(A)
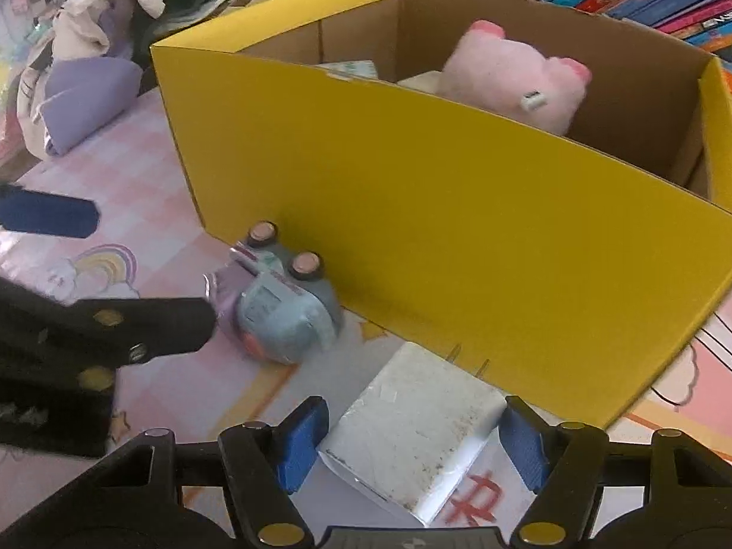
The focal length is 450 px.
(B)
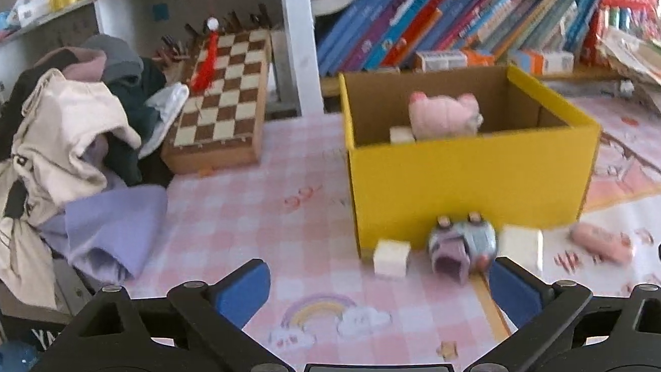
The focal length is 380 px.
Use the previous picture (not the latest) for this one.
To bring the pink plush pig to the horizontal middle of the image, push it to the left.
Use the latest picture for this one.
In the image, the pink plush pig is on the right.
